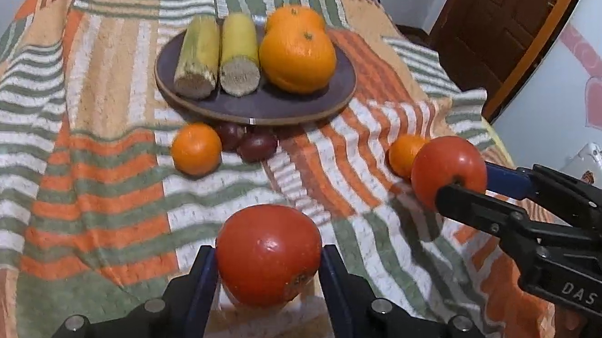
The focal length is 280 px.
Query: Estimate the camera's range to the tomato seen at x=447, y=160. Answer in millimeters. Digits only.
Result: 131
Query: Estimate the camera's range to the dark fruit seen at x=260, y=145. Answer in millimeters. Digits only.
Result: 198
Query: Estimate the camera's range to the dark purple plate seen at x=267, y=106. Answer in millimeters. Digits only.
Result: 227
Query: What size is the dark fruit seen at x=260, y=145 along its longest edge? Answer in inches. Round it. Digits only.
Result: 1
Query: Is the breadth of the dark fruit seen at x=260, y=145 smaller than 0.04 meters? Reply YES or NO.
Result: YES.
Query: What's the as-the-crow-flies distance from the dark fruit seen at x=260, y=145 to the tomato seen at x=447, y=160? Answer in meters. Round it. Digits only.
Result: 0.12
